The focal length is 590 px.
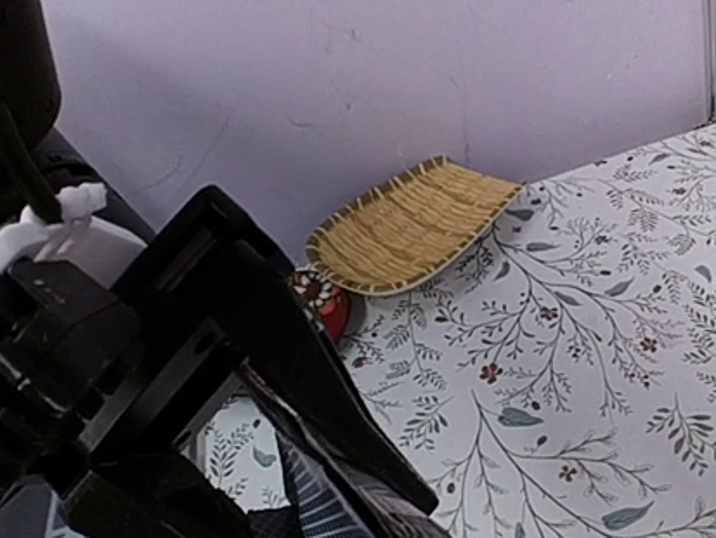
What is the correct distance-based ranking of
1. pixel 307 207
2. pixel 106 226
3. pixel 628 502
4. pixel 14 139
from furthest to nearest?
pixel 307 207
pixel 628 502
pixel 106 226
pixel 14 139

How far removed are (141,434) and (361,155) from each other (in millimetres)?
531

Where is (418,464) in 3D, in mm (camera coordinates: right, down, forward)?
(43, 138, 403)

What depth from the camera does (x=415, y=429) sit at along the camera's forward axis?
42.7 cm

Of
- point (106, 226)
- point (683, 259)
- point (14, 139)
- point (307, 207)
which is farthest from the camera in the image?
point (307, 207)

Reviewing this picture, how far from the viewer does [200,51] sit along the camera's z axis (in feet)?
1.85

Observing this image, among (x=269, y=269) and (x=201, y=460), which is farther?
(x=201, y=460)

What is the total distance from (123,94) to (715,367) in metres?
0.60

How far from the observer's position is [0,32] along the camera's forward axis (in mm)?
124

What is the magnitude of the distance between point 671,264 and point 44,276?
50.1cm

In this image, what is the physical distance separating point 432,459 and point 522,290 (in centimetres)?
17.9

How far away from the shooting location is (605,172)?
1.967 feet

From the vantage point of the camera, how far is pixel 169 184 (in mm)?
638

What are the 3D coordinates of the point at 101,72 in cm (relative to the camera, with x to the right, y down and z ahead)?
(-26.7, -20.6, 55.4)

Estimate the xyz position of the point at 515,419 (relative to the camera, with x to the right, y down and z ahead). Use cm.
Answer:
(11.3, 10.7, 40.4)

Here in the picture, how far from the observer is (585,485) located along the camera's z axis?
34.5 centimetres

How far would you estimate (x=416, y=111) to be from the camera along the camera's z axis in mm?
634

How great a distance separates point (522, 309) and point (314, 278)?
0.691ft

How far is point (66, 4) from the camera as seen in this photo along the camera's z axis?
1.668 ft

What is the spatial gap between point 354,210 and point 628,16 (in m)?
0.39

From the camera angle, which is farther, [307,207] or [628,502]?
[307,207]

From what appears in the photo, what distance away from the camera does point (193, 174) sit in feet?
2.09
